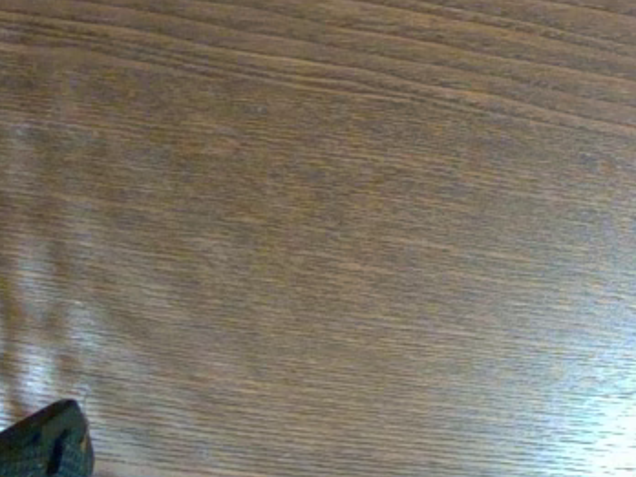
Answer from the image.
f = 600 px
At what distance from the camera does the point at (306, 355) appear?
210 mm
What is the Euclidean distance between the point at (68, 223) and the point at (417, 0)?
134 mm
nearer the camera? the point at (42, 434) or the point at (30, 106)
the point at (42, 434)
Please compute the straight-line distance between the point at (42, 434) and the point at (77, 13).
141 mm
